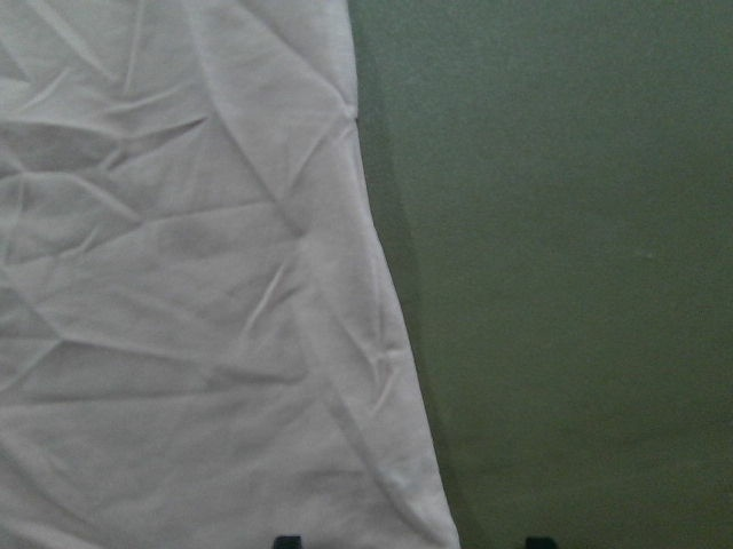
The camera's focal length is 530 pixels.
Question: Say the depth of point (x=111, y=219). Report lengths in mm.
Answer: 154 millimeters.

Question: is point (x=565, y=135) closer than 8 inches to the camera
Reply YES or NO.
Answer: YES.

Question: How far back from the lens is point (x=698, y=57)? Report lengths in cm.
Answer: That's 15.4 centimeters.

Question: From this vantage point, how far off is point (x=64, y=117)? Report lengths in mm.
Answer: Roughly 156 millimeters.

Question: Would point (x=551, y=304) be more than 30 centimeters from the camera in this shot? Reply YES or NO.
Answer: NO.

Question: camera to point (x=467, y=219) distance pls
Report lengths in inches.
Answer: It's about 6.0 inches away.

